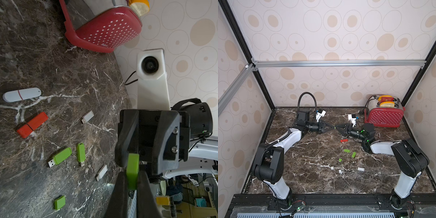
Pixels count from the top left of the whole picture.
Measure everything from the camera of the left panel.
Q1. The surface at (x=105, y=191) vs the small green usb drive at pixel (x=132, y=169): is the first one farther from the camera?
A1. Yes.

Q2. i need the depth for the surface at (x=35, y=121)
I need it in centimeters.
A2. ~26.2 cm.

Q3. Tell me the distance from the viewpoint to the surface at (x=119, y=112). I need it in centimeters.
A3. ~57.4 cm.

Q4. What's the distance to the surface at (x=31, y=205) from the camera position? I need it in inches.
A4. ~9.3 in.

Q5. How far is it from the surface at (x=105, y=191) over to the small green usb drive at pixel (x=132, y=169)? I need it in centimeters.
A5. ~36.8 cm.

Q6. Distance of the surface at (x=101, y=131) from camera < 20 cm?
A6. No.

